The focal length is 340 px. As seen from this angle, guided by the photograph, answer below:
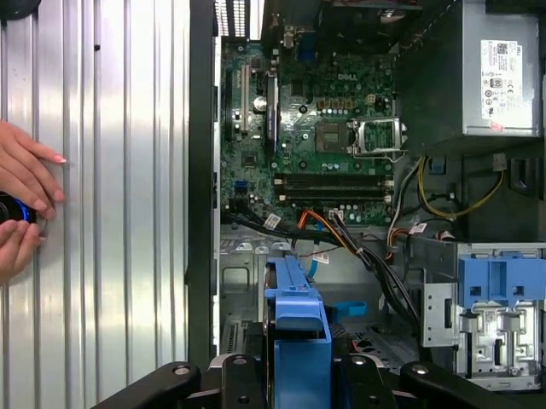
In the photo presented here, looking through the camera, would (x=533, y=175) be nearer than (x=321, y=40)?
Yes

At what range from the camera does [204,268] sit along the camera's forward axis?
0.292 metres

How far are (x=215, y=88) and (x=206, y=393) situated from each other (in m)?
0.258

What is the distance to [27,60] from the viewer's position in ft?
1.480

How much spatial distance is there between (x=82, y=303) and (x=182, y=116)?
0.955 ft

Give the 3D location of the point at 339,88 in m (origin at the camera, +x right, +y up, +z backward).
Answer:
(0.093, 0.167, -0.462)

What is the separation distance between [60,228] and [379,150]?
17.36 inches

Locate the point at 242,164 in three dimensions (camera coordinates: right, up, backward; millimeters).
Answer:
(-38, 59, -451)

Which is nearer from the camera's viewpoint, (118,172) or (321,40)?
(321,40)

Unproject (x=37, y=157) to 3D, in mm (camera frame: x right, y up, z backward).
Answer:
(-313, 70, -446)

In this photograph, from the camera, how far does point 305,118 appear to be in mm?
459

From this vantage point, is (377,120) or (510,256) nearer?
(510,256)

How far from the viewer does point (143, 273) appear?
0.461m

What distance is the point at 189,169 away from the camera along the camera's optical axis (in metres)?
0.291

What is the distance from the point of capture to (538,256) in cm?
32.6

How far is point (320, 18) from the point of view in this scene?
0.360 meters

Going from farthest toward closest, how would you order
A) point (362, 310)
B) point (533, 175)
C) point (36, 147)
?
point (36, 147) > point (533, 175) > point (362, 310)

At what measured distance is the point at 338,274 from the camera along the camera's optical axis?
481mm

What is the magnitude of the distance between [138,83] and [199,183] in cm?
25.9

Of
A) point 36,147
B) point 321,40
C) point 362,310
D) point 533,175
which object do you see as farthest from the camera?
point 36,147

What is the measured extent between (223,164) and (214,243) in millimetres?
175

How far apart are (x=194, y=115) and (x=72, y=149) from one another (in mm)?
261

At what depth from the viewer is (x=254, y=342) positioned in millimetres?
131
